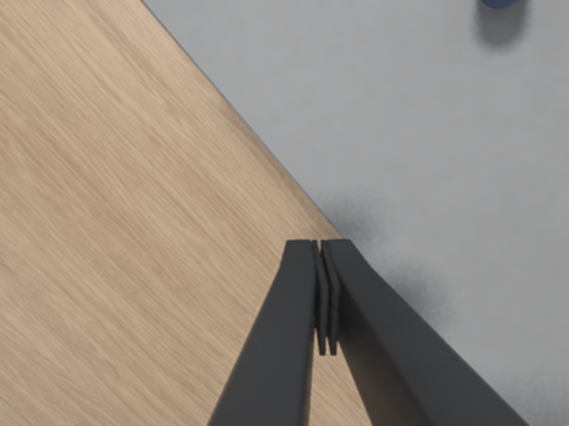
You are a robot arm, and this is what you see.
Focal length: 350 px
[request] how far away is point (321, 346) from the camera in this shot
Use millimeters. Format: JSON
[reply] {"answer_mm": 81}
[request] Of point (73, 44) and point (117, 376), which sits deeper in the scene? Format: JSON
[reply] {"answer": "point (117, 376)"}
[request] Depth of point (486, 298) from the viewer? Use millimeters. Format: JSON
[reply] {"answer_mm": 232}
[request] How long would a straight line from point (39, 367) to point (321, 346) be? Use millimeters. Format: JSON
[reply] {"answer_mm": 1729}
